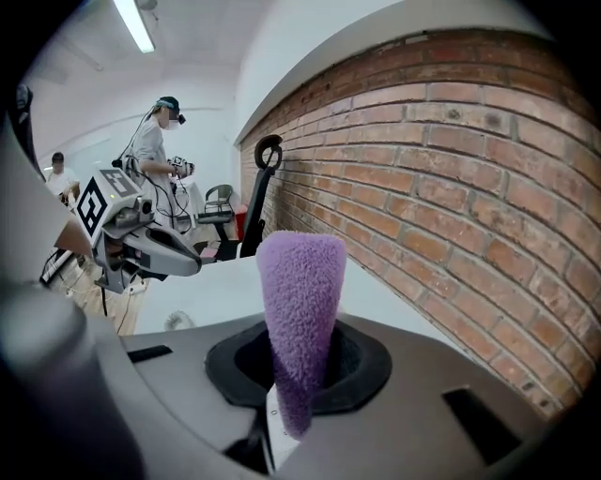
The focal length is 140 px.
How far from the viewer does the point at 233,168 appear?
249.8 cm

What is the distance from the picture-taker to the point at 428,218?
250 millimetres

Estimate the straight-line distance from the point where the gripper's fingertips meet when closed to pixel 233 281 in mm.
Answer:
282

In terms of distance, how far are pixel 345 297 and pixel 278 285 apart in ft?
1.023

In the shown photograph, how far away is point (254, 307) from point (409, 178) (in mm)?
455

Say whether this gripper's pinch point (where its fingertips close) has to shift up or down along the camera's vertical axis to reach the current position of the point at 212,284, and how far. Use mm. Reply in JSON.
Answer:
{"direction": "down", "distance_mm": 60}

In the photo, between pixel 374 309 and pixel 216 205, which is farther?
pixel 216 205

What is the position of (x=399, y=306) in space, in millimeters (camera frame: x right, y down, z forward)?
(251, 171, 299)

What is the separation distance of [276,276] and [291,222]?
30.62 inches

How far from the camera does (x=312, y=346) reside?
6.0cm

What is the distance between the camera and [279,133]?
819 millimetres

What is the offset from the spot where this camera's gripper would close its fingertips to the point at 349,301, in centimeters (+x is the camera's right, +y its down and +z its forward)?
(12.4, 9.7, 20.8)

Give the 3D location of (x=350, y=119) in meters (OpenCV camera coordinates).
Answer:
(0.161, -0.389, 0.366)

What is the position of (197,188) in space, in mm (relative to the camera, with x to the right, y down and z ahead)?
(-2040, -990, 2354)

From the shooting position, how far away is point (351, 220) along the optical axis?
0.449m

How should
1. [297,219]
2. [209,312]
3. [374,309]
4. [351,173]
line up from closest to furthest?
1. [209,312]
2. [374,309]
3. [351,173]
4. [297,219]

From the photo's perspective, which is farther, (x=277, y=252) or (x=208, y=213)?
(x=208, y=213)

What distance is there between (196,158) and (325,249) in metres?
3.220

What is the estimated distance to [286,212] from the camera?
871 millimetres

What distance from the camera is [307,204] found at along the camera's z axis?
663mm

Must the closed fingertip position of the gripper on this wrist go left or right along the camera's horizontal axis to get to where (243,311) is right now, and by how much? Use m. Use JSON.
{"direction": "left", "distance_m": 0.111}

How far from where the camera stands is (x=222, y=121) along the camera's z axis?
1.992m

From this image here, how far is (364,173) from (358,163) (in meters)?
0.044

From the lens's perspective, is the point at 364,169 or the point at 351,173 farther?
the point at 351,173

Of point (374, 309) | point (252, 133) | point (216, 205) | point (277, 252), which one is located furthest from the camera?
point (216, 205)

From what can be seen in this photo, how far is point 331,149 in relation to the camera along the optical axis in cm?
47.1

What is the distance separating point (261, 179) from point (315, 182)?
0.739 ft
